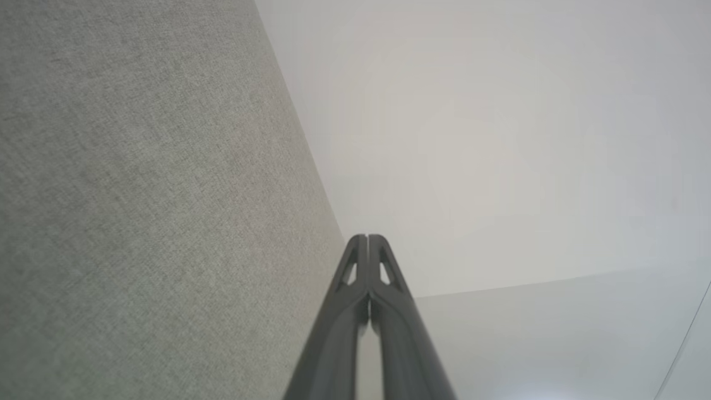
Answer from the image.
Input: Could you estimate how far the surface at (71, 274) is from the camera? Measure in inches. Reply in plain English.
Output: Somewhere near 5.2 inches.
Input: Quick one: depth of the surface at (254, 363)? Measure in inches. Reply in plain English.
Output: I'd say 9.1 inches.
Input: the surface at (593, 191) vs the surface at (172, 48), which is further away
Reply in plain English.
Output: The more distant is the surface at (593, 191).
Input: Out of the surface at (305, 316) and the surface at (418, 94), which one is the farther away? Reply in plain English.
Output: That's the surface at (418, 94).
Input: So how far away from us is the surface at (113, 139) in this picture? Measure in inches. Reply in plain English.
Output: The surface at (113, 139) sits about 6.1 inches away.
